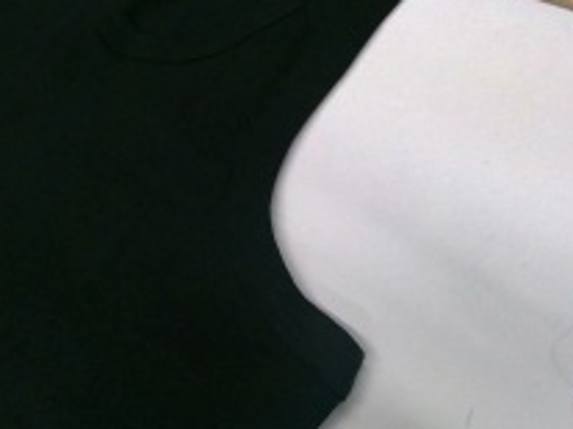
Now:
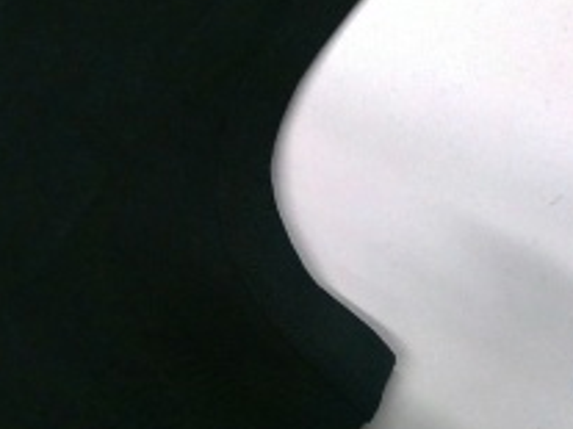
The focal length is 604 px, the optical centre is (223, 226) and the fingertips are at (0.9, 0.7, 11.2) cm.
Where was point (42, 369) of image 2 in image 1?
[86, 361]
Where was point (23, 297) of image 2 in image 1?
[70, 305]
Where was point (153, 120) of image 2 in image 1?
[176, 167]
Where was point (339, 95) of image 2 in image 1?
[325, 151]
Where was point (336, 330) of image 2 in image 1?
[319, 333]
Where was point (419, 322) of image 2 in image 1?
[386, 329]
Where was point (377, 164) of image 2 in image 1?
[354, 207]
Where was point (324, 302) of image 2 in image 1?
[310, 311]
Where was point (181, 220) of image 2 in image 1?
[198, 246]
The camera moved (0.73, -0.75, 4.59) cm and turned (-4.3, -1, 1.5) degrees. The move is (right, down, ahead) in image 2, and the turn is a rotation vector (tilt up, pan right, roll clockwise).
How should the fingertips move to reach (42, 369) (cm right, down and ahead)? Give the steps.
Same point in image 1: (86, 361)
Lens distortion: small
Without the rotation = (86, 361) rotated by (4.3, 1, -1.5) degrees = (102, 317)
Parallax in x = 102 - 42 = 60 px
Pixels from centre = 102 - 223 = -121 px
Depth = (focal length × move right - pixels from centre × move ahead) / parallax = (604 × 0.73 - (-121) × 4.59) / 60 = (440.92 - (-555.39)) / 60 = 996.31 / 60 = 16.6 cm
Right of the camera = (x - centre x) × depth / focal length = (42 - 223) × 16.6 / 604 = -5.0 cm
Down from the camera = (y - centre y) × depth / focal length = (369 - 226) × 16.6 / 604 = 3.9 cm
Offset = (right, down, depth) - fingertips = (-5.0, 3.9, 16.6) - (0.9, 0.7, 11.2) = (-5.9, 3.2, 5.4) cm
Between the fingers? no
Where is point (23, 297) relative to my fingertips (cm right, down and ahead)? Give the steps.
Same point in image 1: (70, 305)
Lens distortion: small
Without the rotation = (70, 305) rotated by (4.3, 1, -1.5) degrees = (84, 263)
Parallax in x = 84 - 23 = 61 px
Pixels from centre = 84 - 223 = -139 px
Depth = (focal length × move right - pixels from centre × move ahead) / parallax = (604 × 0.73 - (-139) × 4.59) / 61 = (440.92 - (-638.01)) / 61 = 1078.93 / 61 = 17.7 cm
Right of the camera = (x - centre x) × depth / focal length = (23 - 223) × 17.7 / 604 = -5.9 cm
Down from the camera = (y - centre y) × depth / focal length = (297 - 226) × 17.7 / 604 = 2.1 cm
Offset = (right, down, depth) - fingertips = (-5.9, 2.1, 17.7) - (0.9, 0.7, 11.2) = (-6.8, 1.4, 6.5) cm
Between the fingers? no
